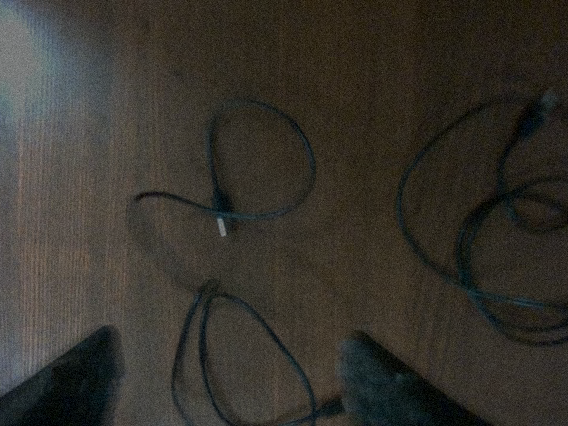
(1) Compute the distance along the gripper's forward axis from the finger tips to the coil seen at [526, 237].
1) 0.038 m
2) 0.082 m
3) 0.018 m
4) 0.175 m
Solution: 4
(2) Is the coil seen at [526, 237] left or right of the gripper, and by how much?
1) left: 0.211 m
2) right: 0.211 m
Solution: 2
